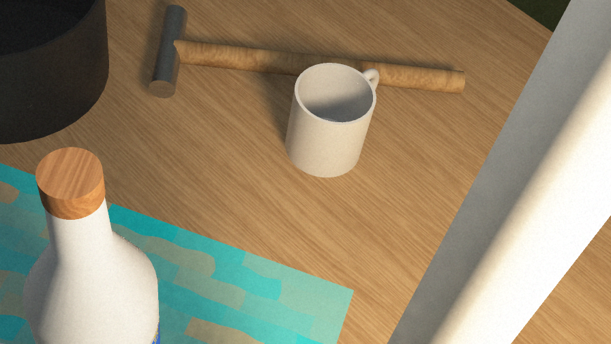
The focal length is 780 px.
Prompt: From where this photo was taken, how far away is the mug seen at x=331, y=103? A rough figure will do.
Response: about 78 cm

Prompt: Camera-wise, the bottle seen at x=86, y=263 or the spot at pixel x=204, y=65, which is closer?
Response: the bottle seen at x=86, y=263

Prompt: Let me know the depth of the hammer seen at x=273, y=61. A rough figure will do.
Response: about 81 cm

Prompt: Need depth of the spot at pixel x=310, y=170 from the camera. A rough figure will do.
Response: about 75 cm

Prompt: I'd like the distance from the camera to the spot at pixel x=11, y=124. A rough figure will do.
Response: about 71 cm

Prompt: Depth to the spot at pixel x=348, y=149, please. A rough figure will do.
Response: about 73 cm

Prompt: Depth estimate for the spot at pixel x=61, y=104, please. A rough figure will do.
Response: about 72 cm

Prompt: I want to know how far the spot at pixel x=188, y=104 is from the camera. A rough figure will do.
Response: about 79 cm

